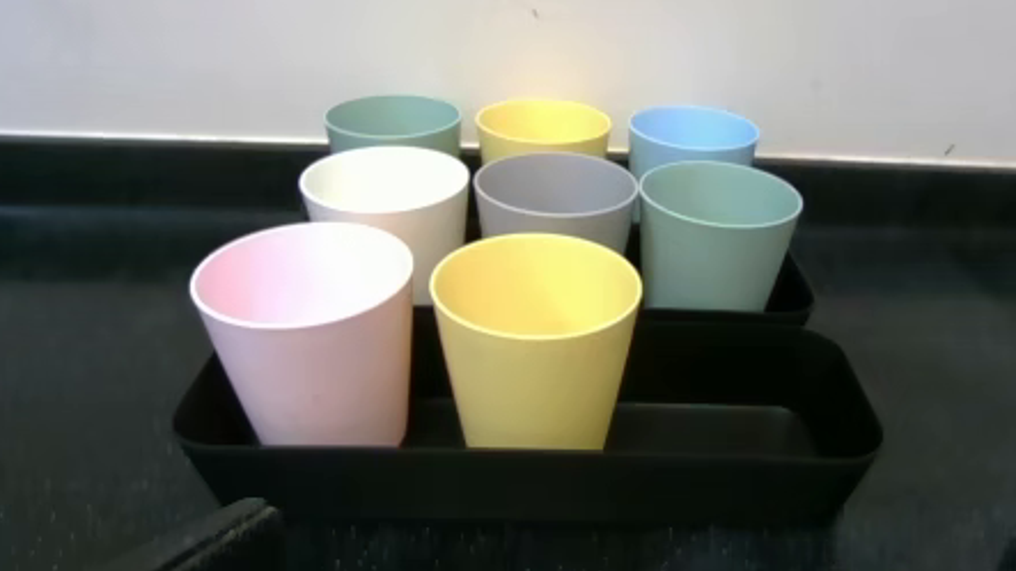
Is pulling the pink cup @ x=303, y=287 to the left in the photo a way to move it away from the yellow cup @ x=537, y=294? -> yes
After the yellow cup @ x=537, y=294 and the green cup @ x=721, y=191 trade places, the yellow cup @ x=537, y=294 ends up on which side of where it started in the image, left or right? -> right
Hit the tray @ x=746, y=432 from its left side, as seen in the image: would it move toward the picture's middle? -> no
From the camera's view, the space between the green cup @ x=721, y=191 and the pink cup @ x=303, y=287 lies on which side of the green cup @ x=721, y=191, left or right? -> left
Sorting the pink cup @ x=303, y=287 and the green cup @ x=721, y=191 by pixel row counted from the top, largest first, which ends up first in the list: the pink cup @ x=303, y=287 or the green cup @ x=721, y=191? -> the pink cup
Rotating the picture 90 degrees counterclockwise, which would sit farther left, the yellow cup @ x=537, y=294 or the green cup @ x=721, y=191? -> the green cup
